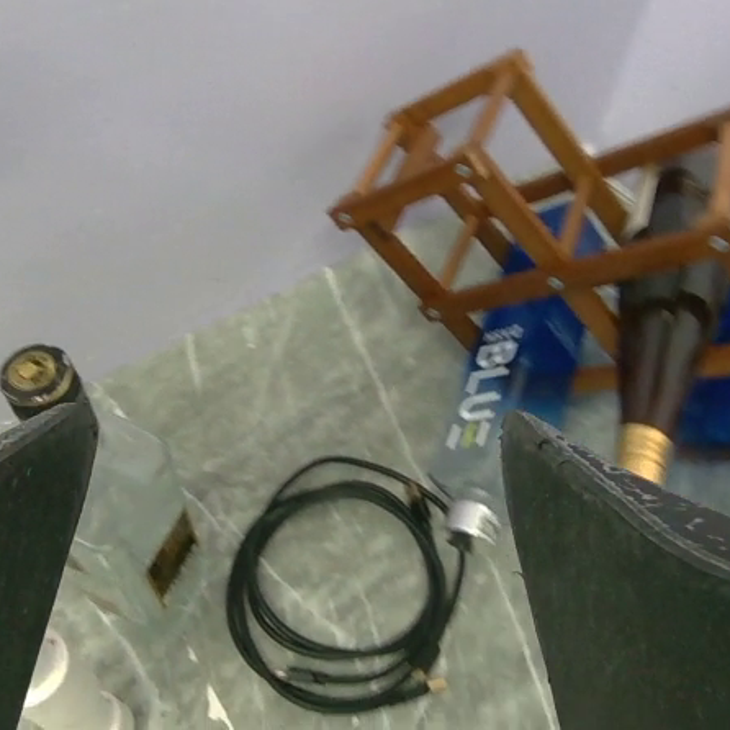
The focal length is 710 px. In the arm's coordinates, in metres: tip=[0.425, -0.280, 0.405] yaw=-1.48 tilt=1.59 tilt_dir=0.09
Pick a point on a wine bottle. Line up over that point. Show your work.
Wine bottle: at (670, 300)
Where the gripper would land: below the image
Gap right in the image ≈ 0.235 m
Gap up in the image ≈ 0.239 m
Image right, in the arm's axes = (cos(yaw), sin(yaw)) = (cos(-1.48), sin(-1.48)) = (0.091, -0.996)
Image up, in the arm's axes = (-sin(yaw), cos(yaw)) = (0.996, 0.091)
Move = gap right × image right + gap up × image up = 0.235 × (0.091, -0.996) + 0.239 × (0.996, 0.091) = (0.259, -0.212) m
Target = tip + move = (0.425, -0.280) + (0.259, -0.212) = (0.684, -0.492) m
Length of the move = √(0.259² + (-0.212)²) = 0.335 m
Lined up to begin with (within 0.02 m)? 0.335 ≥ 0.02, so no
